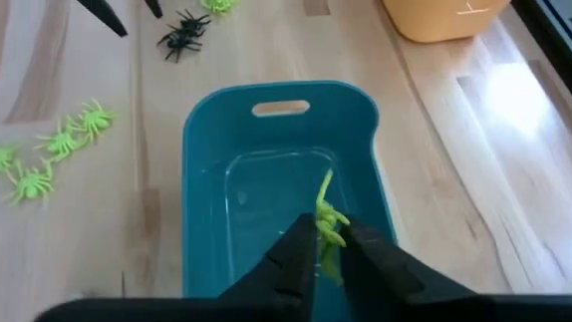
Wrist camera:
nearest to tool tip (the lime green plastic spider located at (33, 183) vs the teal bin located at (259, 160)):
the teal bin
